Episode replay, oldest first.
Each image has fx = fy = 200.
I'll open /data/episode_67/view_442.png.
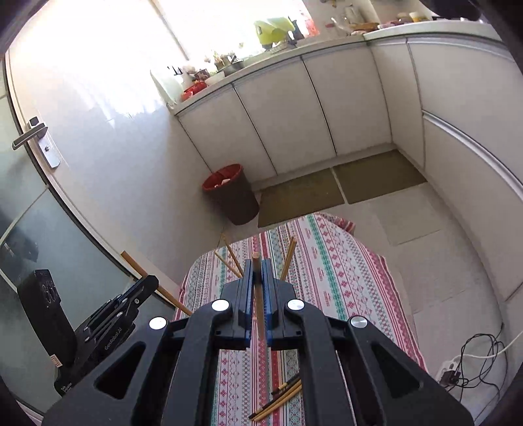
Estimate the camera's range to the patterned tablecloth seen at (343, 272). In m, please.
Approx. 0.446 meters.

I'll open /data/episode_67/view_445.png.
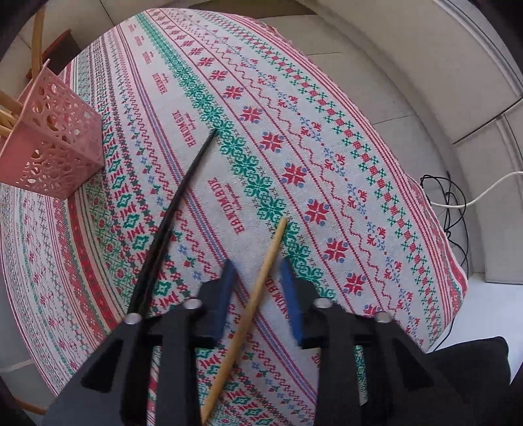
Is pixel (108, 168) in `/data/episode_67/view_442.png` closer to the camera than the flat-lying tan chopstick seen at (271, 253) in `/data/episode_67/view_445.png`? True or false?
False.

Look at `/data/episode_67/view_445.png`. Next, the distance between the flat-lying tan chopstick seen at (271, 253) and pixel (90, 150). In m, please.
Approx. 0.170 meters.

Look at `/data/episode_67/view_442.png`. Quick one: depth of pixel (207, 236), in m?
Approx. 1.101 meters.

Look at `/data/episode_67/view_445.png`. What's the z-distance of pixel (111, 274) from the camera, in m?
Approx. 0.124 meters.

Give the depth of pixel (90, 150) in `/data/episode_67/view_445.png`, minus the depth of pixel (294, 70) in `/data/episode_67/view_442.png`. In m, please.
-0.726 meters.

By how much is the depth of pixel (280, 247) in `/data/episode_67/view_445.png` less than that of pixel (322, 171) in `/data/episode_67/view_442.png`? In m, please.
1.143 meters.

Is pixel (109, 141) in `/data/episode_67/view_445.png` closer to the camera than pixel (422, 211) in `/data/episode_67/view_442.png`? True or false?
True.

